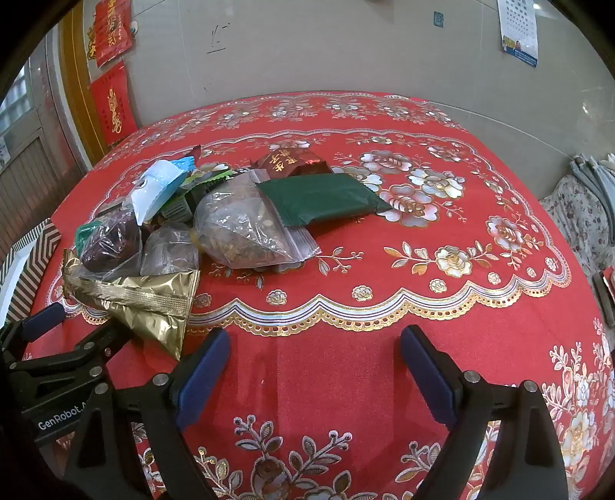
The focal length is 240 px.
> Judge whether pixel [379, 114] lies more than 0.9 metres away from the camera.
no
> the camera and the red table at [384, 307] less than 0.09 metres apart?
no
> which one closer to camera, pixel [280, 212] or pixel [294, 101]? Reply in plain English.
Pixel [280, 212] is nearer the lens.
